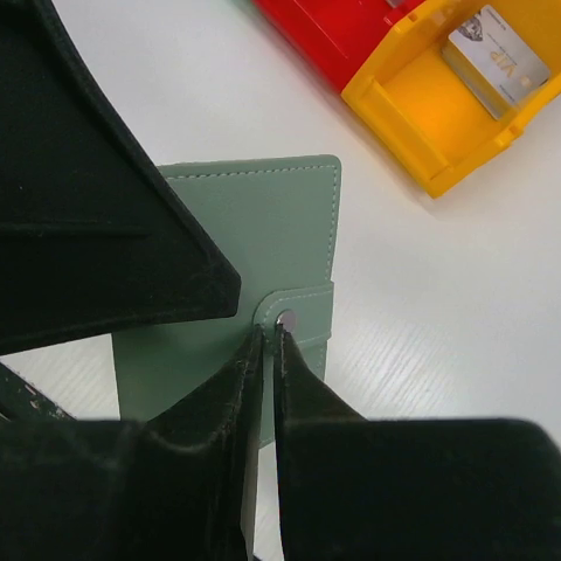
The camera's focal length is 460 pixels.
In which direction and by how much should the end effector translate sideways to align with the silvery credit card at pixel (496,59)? 0.193 meters right
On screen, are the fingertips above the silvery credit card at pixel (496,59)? No
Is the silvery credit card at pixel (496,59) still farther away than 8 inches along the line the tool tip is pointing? Yes
